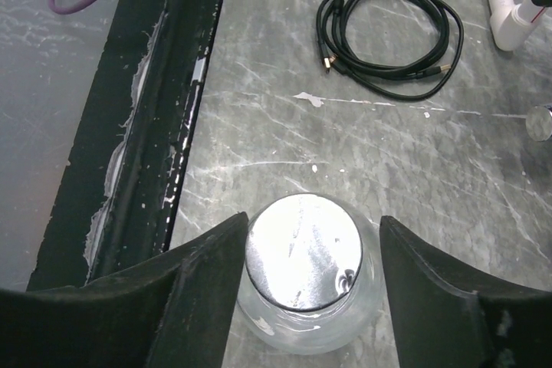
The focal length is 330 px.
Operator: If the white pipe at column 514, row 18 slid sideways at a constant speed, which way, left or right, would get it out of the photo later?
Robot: left
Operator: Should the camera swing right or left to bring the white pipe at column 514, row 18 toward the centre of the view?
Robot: right
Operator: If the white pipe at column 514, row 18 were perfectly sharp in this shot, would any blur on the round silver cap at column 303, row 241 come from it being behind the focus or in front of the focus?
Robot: in front of the focus
